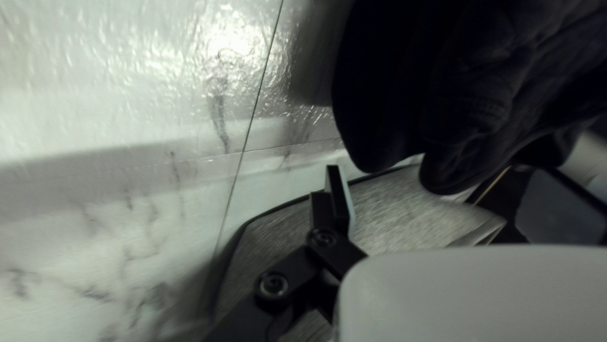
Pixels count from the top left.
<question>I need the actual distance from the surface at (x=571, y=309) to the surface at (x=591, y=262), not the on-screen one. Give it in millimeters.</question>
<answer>approximately 18 millimeters</answer>
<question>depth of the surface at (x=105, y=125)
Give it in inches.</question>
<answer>approximately 6.6 inches</answer>
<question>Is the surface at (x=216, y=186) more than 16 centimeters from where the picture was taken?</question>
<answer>yes</answer>
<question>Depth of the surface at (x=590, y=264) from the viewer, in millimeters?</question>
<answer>approximately 73 millimeters</answer>
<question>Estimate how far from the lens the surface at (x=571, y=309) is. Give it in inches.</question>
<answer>approximately 2.5 inches</answer>
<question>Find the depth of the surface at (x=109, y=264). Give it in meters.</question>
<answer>approximately 0.238 meters</answer>
